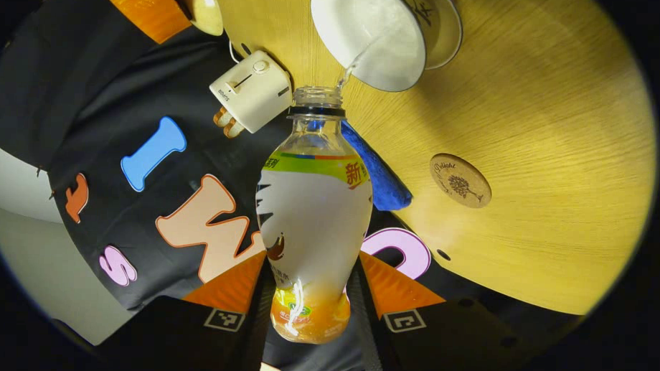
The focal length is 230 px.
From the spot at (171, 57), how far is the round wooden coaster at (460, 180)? About 835 millimeters
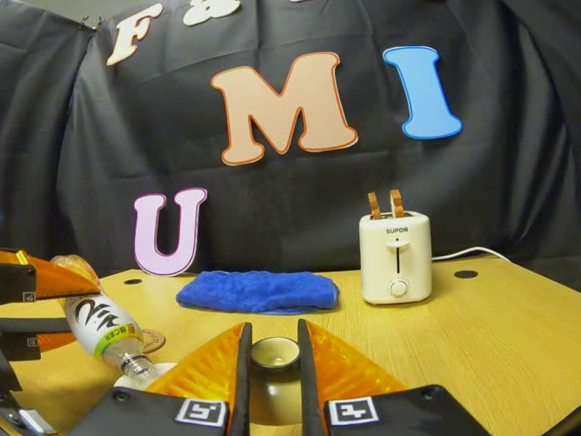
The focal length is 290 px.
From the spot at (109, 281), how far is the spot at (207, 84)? About 802 millimeters
